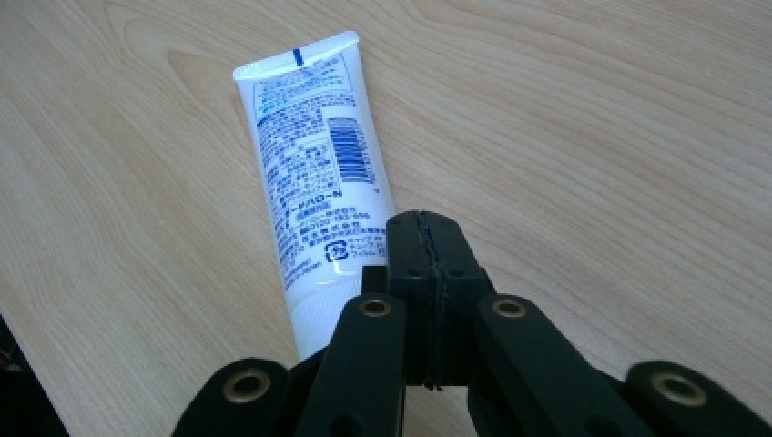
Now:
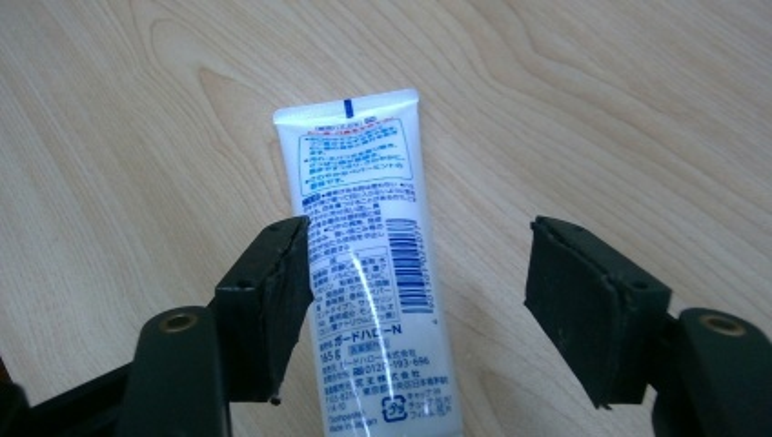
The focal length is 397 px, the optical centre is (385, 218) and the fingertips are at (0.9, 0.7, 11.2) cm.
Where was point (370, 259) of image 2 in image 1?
[313, 148]
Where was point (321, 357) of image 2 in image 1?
[275, 236]
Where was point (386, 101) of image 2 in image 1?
[330, 45]
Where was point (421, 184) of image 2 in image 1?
[362, 98]
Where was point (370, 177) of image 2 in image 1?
[313, 93]
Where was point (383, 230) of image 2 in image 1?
[324, 127]
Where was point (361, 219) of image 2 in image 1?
[305, 123]
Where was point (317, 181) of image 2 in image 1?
[268, 105]
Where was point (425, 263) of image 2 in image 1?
[365, 149]
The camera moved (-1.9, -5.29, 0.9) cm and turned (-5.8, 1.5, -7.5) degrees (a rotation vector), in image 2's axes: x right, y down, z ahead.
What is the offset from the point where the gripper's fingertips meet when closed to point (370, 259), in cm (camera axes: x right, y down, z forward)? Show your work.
In image 1: (313, 148)
Lens distortion: small
With the camera's turn undone = (313, 148) rotated by (5.8, -1.5, 7.5) degrees = (313, 95)
Shift in y = 95 − 259 = -164 px
Pixels from centre = 95 − 218 = -123 px
Depth = (focal length × move down − pixels from centre × move ahead) ÷ shift = (397 × (-5.29) − (-123) × 0.9) ÷ (-164) = (-2100.13 − (-110.7)) ÷ (-164) = -1989.43 ÷ (-164) = 12.1 cm
Right of the camera = (x − centre x) × depth ÷ focal length = (370 − 385) × 12.1 ÷ 397 = -0.5 cm
Down from the camera = (y − centre y) × depth ÷ focal length = (259 − 218) × 12.1 ÷ 397 = 1.2 cm
Offset = (right, down, depth) − fingertips = (-0.5, 1.2, 12.1) − (0.9, 0.7, 11.2) = (-1.4, 0.5, 0.9) cm
Is that point where the fingertips would close? maybe
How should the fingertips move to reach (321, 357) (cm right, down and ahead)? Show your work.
In image 1: (275, 236)
Lens distortion: small
With the camera's turn undone = (275, 236) rotated by (5.8, -1.5, 7.5) degrees = (265, 181)
Shift in y = 181 − 357 = -176 px
Pixels from centre = 181 − 218 = -37 px
Depth = (focal length × move down − pixels from centre × move ahead) ÷ shift = (397 × (-5.29) − (-37) × 0.9) ÷ (-176) = (-2100.13 − (-33.3)) ÷ (-176) = -2066.83 ÷ (-176) = 11.7 cm
Right of the camera = (x − centre x) × depth ÷ focal length = (321 − 385) × 11.7 ÷ 397 = -1.9 cm
Down from the camera = (y − centre y) × depth ÷ focal length = (357 − 218) × 11.7 ÷ 397 = 4.1 cm
Offset = (right, down, depth) − fingertips = (-1.9, 4.1, 11.7) − (0.9, 0.7, 11.2) = (-2.8, 3.4, 0.5) cm
Is that point where the fingertips would close? no
